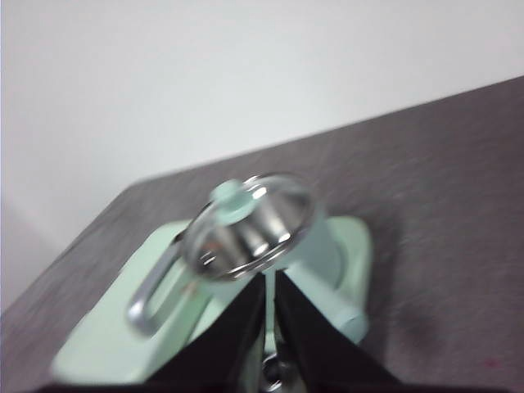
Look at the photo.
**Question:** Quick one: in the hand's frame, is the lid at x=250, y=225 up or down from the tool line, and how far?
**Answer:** The gripper should go 10.3 centimetres down.

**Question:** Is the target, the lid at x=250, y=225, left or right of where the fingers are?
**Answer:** Left, judging by the image.

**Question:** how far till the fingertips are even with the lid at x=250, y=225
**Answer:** Looks like 25.7 centimetres.

